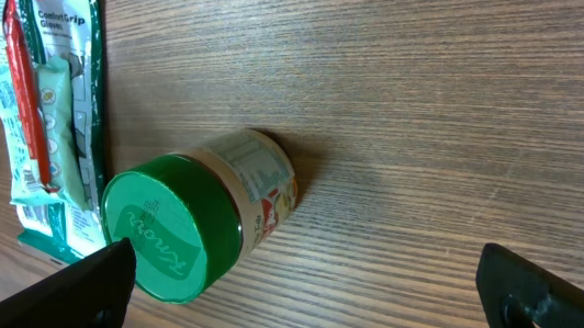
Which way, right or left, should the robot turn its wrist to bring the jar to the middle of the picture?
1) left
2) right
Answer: 1
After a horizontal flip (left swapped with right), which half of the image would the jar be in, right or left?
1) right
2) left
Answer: 1
